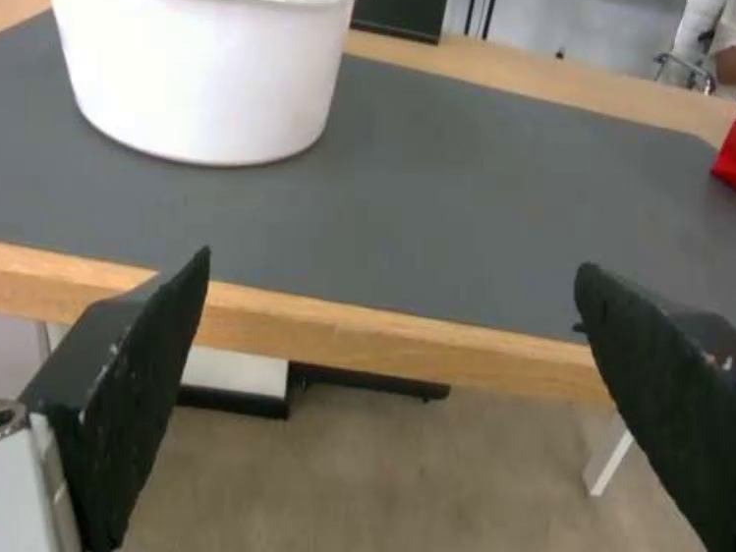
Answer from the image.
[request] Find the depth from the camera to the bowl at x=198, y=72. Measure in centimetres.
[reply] 28.0 cm
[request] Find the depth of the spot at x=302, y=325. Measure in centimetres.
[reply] 24.8 cm
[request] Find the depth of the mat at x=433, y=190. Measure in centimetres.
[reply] 37.1 cm
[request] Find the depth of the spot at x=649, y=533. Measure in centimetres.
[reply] 117.9 cm
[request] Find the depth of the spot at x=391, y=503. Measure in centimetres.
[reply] 108.5 cm
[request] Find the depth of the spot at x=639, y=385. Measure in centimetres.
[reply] 10.4 cm
